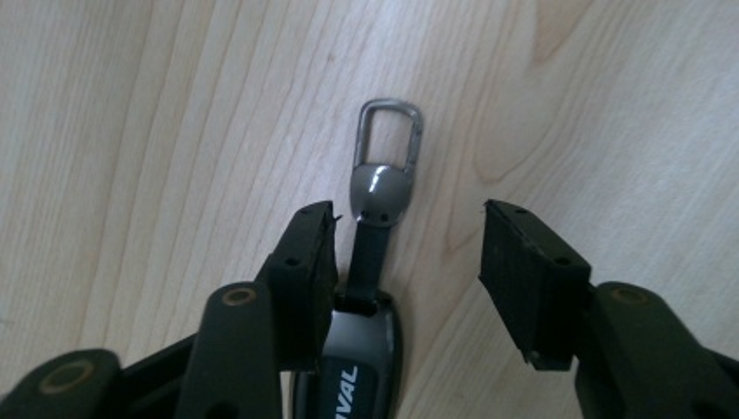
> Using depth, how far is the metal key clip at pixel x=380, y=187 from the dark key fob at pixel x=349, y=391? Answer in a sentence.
I get 7.9 centimeters.
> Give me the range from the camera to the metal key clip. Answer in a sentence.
It's about 13.0 centimeters away.
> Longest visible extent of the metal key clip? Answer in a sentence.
I'd guess 4.3 centimeters.
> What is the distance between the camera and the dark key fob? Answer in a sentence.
The dark key fob sits about 14.3 centimeters away.
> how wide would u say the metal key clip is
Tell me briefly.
The metal key clip: about 2.1 centimeters.
